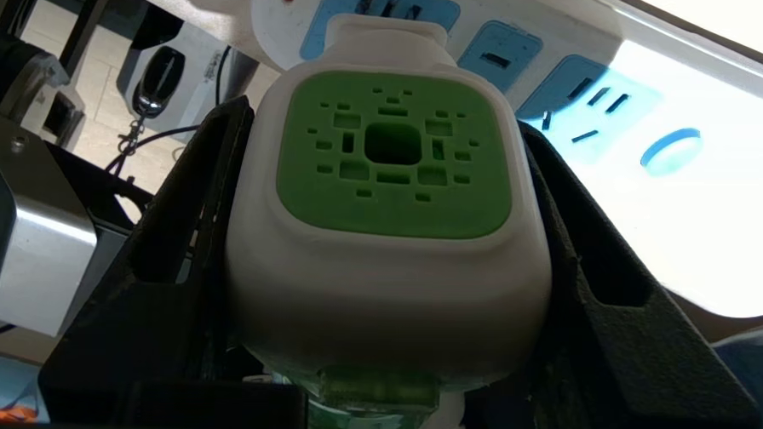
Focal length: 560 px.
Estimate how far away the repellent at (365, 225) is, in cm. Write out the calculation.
Physical size ≈ 4.7 cm
Endpoints: (228, 225), (542, 225)
Size in pixels = 542 - 228 = 314 px
Distance = focal length × physical size / size in pixels = 560 × 4.7 / 314 = 8.4 cm
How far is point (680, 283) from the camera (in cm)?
27.3
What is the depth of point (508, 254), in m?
0.079
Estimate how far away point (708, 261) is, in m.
0.259
